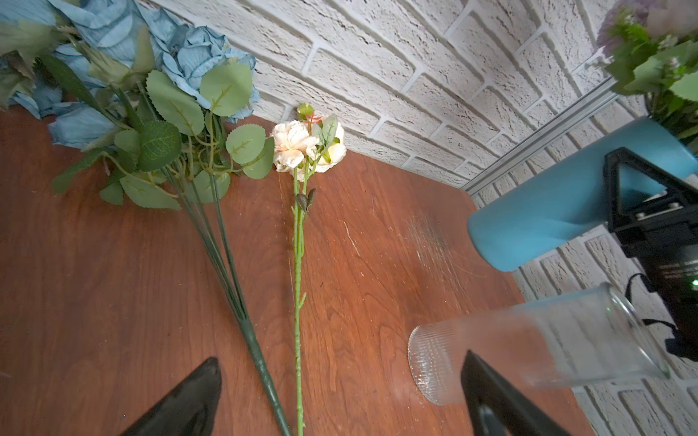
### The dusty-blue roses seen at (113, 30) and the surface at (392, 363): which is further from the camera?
The surface at (392, 363), I'd say.

